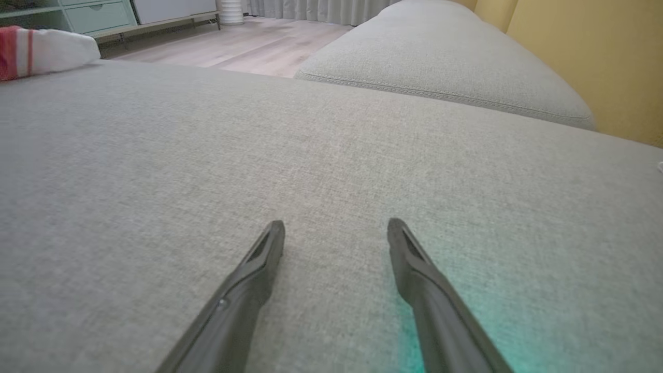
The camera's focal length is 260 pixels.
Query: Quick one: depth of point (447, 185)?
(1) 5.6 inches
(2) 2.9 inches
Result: 1
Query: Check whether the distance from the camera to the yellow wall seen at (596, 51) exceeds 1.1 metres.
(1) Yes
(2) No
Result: 2
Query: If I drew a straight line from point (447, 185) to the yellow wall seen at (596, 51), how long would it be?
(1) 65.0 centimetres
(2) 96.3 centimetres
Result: 1
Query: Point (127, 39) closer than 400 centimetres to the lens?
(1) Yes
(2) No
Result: 1
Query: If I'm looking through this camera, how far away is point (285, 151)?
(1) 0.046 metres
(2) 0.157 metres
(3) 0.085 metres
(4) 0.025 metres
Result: 2
